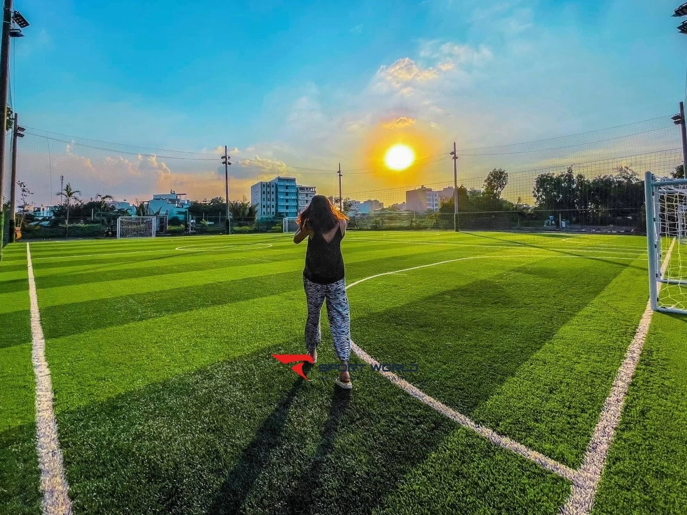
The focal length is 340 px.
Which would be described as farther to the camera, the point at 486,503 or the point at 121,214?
the point at 121,214

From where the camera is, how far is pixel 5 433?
93.0 inches

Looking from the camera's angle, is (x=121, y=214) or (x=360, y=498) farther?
(x=121, y=214)

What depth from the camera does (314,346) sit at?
3.45 metres

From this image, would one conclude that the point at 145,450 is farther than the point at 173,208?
No

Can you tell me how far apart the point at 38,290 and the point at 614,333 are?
10.2 meters

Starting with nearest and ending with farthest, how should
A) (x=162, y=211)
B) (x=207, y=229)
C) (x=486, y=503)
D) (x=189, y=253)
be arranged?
(x=486, y=503) → (x=189, y=253) → (x=207, y=229) → (x=162, y=211)

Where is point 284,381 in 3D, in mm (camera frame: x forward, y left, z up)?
(3102, 546, -1142)

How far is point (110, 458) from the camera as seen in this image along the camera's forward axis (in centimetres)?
214

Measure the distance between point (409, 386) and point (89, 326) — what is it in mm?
4404

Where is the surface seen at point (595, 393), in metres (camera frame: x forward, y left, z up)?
(2.77, -2.08, -1.12)

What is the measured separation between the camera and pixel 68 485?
1922 millimetres

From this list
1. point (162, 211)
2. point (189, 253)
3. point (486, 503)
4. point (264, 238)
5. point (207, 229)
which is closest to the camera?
point (486, 503)

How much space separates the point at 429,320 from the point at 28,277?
10.1 m

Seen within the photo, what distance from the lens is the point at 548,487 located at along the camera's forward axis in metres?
1.85

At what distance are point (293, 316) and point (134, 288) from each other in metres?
4.25

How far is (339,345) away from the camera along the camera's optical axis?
302 cm

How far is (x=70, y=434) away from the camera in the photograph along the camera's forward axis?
2.35m

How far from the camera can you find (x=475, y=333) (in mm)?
4118

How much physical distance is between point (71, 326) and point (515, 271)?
8.84m

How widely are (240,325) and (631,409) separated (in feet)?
13.7

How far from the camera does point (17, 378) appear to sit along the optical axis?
3139mm

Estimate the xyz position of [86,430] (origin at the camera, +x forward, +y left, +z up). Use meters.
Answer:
(2.39, 1.83, -1.23)
